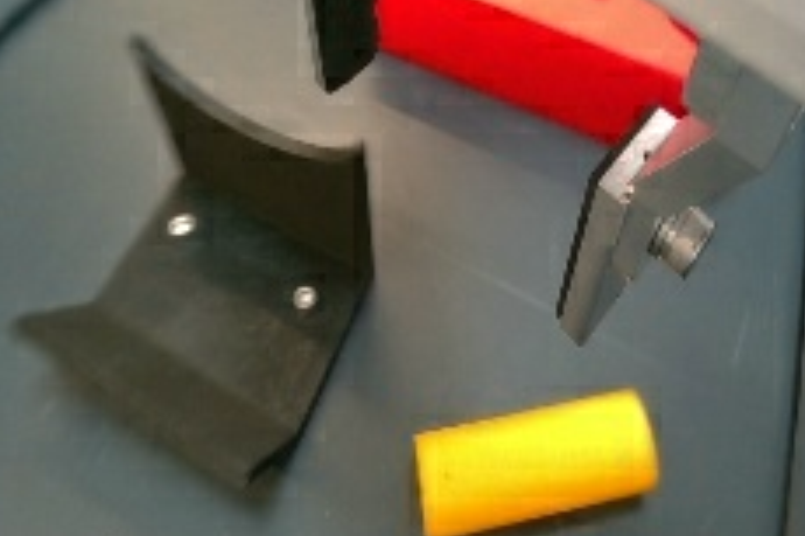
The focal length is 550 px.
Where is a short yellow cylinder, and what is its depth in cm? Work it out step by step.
Location: (572, 457)
Edges: (422, 489), (651, 440)
Size in pixels = √((651 − 422)² + (489 − 440)²) = 234 px
Real size ≈ 9.8 cm
Depth = focal length × real size / size in pixels = 550 × 9.8 / 234 = 23.0 cm
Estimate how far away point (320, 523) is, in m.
0.236
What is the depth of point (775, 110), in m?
0.084
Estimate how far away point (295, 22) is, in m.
0.369
